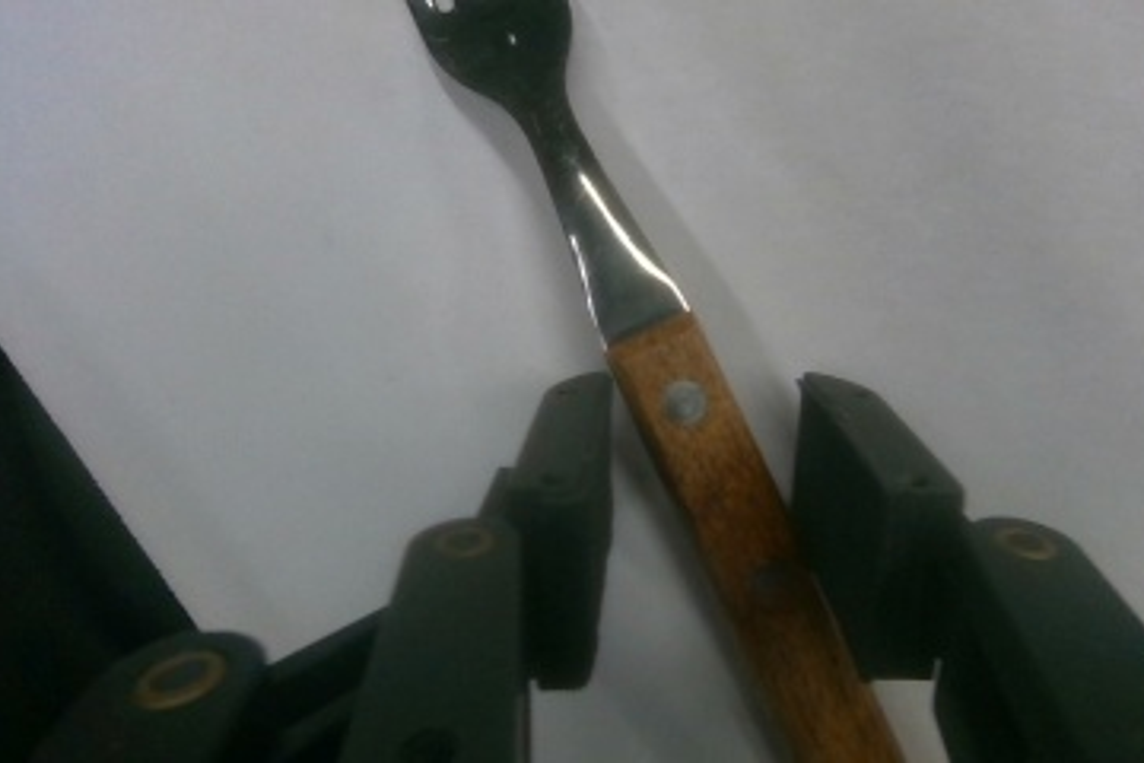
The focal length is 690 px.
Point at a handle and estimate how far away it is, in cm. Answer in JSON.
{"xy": [665, 370], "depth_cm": 8.9}
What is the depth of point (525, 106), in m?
0.109
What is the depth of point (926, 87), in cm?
11.7
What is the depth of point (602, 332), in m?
0.090
